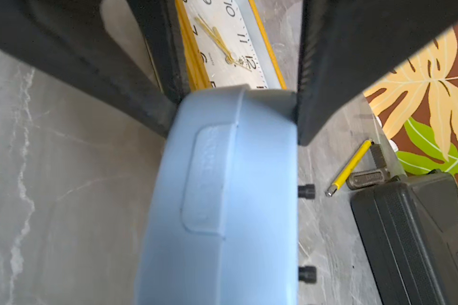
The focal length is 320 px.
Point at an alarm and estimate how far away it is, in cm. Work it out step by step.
Pixel: (226, 243)
Opposite edges: (142, 242), (297, 243)
Apparent size = √((297 - 142)² + (243 - 242)²) = 155 px
True size ≈ 3.7 cm
Distance from the camera = focal length × true size / apparent size = 320 × 3.7 / 155 = 7.6 cm
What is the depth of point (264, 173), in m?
0.080
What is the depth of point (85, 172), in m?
0.178
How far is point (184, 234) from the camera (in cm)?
7.5
